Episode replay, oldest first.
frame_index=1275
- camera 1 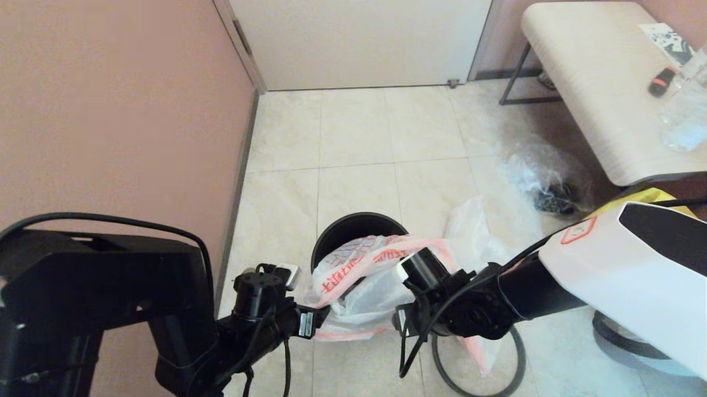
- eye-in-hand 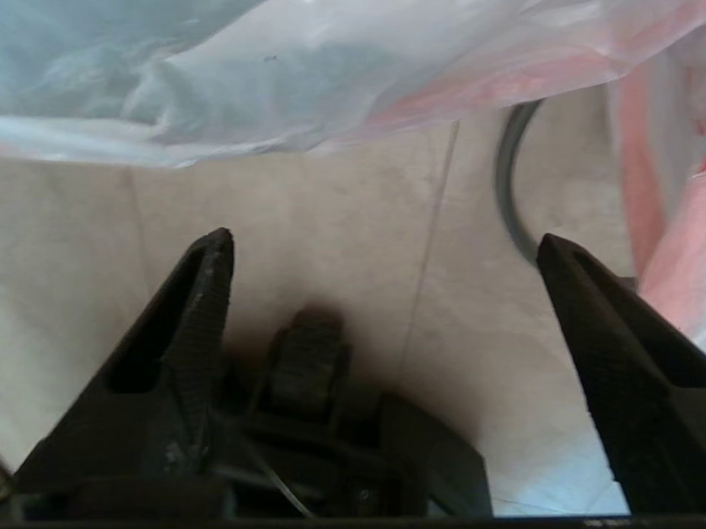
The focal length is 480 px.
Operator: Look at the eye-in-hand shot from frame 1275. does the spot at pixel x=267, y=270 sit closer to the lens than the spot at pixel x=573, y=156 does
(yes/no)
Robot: No.
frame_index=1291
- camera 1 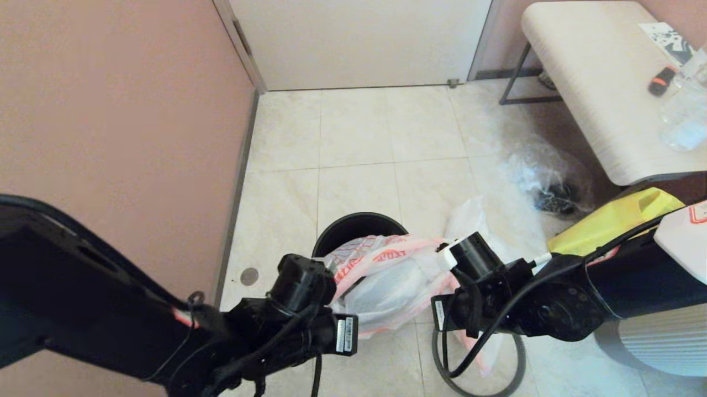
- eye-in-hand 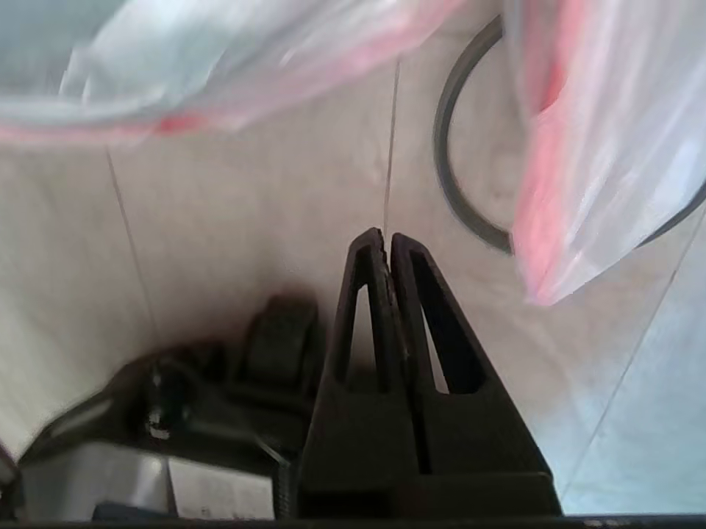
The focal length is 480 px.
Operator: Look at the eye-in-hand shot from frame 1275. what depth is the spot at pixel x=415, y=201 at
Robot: 43.7 centimetres from the camera.
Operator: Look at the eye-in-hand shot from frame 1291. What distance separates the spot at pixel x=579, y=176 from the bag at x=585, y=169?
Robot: Close to 0.4 centimetres.
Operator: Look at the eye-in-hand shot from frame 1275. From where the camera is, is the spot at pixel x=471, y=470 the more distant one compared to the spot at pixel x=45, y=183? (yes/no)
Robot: Yes.
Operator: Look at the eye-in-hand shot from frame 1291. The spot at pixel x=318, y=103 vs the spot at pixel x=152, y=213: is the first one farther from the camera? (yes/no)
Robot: No.
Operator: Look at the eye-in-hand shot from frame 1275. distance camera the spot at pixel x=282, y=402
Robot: 42.8 centimetres from the camera.
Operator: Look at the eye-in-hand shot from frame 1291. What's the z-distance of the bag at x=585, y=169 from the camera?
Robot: 24.2 centimetres.
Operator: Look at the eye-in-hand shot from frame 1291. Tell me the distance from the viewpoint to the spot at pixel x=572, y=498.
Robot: The spot at pixel x=572, y=498 sits about 71.7 centimetres away.
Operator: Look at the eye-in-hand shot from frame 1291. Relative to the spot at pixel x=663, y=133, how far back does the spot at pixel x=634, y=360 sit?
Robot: 31.6 centimetres farther.
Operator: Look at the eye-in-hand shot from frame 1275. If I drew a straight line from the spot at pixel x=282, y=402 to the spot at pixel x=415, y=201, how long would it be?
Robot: Around 22.1 centimetres.
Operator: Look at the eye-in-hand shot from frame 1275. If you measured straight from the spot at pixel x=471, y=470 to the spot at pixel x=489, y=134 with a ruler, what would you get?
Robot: It comes to 40.5 centimetres.
